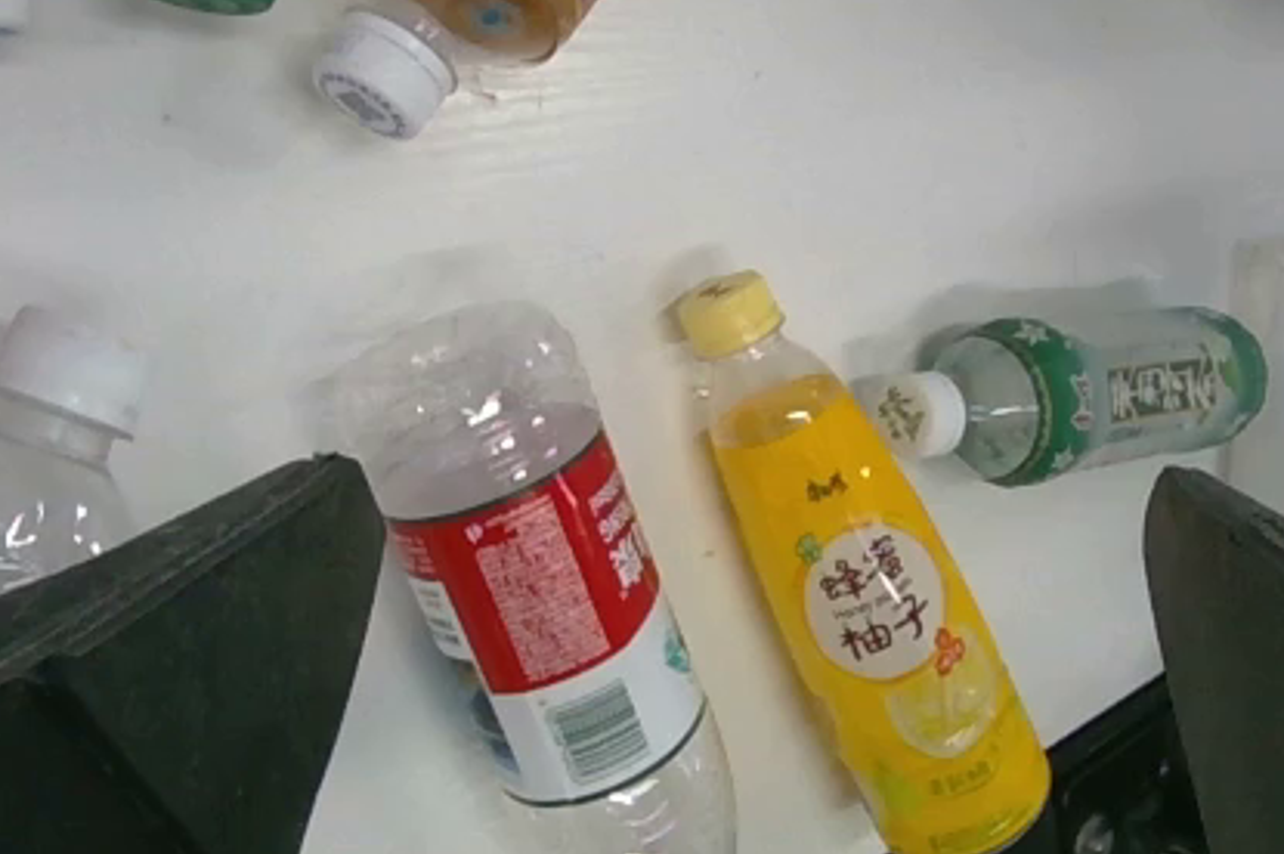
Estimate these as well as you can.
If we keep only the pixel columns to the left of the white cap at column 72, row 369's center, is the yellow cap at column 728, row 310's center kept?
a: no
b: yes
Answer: a: no
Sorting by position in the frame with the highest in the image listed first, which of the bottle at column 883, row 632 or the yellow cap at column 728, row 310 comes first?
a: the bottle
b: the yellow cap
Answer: b: the yellow cap
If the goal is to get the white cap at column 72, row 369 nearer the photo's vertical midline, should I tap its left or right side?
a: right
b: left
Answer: b: left
